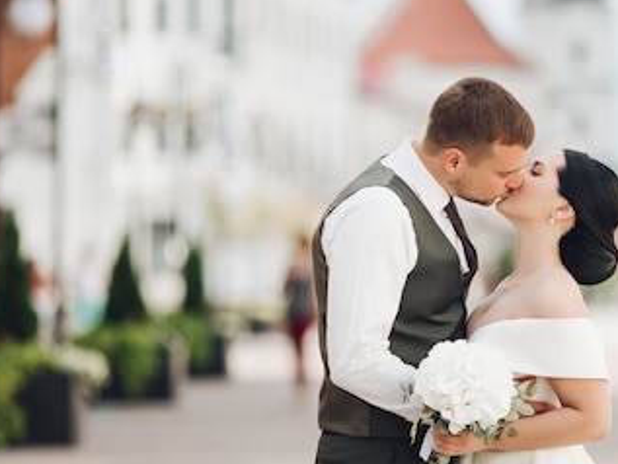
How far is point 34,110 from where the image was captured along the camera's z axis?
2499cm

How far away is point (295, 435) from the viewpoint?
68.0 feet

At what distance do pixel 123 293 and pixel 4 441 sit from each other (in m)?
7.85

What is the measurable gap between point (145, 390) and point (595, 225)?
20615 millimetres

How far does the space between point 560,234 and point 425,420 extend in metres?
0.63

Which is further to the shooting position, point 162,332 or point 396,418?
point 162,332

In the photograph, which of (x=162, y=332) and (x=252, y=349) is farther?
(x=252, y=349)

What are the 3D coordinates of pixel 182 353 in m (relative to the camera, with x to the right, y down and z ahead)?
(-1.53, 1.47, 28.63)

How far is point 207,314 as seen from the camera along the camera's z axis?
33984 mm

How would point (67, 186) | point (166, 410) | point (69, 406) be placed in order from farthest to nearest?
point (67, 186), point (166, 410), point (69, 406)

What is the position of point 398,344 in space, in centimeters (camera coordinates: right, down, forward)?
(21, 26, 543)

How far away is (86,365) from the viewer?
64.2 feet

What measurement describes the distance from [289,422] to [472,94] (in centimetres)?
1768

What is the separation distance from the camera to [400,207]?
531 cm

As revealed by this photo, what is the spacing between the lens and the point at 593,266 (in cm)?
553

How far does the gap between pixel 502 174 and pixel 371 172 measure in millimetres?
327

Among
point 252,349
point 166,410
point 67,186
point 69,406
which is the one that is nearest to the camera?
point 69,406

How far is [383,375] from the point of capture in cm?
526

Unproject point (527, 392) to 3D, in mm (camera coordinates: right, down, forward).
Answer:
(503, 371, 5436)

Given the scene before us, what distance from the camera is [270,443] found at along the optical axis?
19.7 metres

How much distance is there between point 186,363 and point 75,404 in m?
13.3

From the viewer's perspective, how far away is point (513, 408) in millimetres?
5270

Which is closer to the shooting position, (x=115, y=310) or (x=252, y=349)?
(x=115, y=310)
